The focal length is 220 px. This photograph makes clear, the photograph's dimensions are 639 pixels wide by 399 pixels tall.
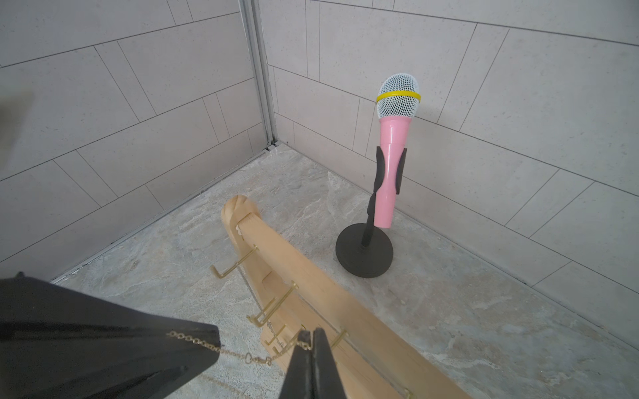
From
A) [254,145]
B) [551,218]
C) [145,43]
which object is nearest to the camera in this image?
[551,218]

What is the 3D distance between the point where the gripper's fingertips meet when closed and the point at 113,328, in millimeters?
78

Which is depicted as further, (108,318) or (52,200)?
(52,200)

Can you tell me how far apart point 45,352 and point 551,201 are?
0.50 metres

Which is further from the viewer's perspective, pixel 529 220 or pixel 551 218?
pixel 529 220

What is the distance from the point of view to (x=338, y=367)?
18.5cm

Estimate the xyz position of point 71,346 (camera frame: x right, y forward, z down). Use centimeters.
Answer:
(-8.1, 7.6, 4.3)

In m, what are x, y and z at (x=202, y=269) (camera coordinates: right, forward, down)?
(-0.219, 0.457, 0.111)

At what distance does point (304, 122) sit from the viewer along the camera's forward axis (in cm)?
62.3

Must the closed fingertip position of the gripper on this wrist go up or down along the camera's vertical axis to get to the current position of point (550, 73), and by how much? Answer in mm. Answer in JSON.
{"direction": "up", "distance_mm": 203}

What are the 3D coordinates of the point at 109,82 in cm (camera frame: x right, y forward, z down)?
(-38.3, 42.8, -23.1)

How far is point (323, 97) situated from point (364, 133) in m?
0.13

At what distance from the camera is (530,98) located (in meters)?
0.29

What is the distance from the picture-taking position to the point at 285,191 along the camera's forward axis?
0.58 metres

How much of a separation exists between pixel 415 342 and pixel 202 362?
0.36 m

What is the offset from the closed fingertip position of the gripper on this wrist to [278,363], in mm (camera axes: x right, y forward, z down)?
(-48, 247, 167)

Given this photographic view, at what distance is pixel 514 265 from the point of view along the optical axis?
409 millimetres

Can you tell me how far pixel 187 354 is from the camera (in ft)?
0.32

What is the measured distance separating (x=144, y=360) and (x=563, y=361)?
53.6 cm

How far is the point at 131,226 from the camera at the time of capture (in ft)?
1.91

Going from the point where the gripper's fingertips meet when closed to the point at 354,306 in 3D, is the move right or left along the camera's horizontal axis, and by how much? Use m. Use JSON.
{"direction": "right", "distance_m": 0.025}

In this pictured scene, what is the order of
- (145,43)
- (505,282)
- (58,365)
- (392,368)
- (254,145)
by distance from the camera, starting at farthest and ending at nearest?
(254,145)
(145,43)
(505,282)
(392,368)
(58,365)

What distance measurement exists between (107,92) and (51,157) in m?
0.15

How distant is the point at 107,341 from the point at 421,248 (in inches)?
19.23

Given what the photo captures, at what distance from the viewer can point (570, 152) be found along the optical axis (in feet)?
0.93

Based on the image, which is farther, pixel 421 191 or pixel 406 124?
pixel 421 191

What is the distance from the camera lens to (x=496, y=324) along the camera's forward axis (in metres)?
0.37
